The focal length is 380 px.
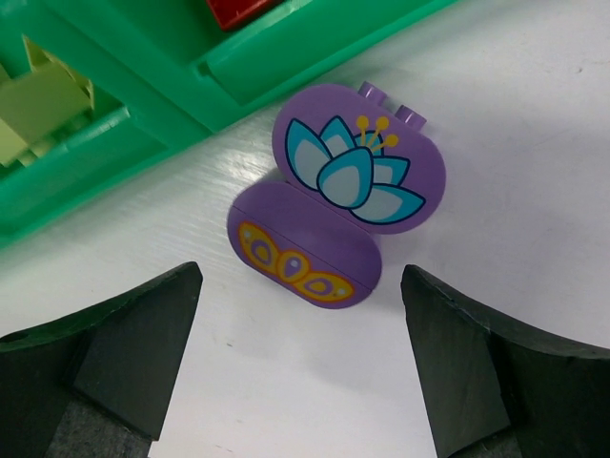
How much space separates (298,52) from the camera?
109 millimetres

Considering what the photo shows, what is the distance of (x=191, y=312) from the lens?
141mm

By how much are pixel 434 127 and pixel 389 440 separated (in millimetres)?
170

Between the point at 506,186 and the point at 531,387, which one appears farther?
the point at 506,186

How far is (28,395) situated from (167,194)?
0.126 meters

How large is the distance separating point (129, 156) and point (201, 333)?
109 millimetres

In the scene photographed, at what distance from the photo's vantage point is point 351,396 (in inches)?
7.94

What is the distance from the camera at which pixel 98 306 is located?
9.9 cm

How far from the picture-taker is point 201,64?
0.355 feet

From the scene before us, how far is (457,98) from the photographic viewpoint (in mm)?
144

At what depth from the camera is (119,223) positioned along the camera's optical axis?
18.9 centimetres

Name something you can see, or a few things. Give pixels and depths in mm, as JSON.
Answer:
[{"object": "tray wall", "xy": [144, 106], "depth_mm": 112}]

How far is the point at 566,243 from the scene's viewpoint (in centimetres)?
15.5

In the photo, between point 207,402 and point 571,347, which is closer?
point 571,347

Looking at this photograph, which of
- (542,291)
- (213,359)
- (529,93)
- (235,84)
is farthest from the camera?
(213,359)

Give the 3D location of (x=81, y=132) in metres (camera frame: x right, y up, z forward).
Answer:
(-0.078, 0.032, 0.125)

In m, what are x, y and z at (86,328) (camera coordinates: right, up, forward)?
(-0.050, -0.023, 0.082)

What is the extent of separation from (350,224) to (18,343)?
0.097 metres
